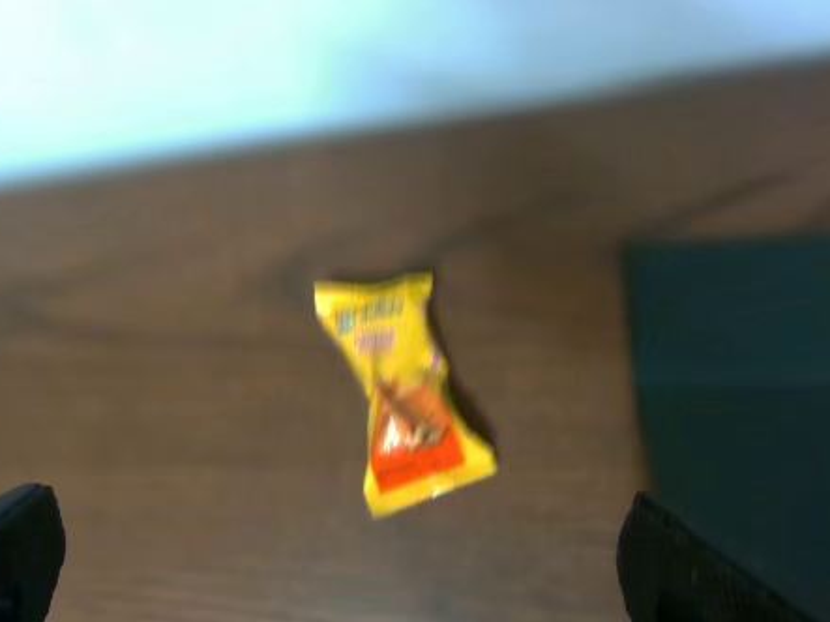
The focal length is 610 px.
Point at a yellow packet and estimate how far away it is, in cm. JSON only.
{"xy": [429, 456], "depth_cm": 29.6}
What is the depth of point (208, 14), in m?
0.333
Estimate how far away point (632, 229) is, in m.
0.331
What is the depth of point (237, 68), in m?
0.369
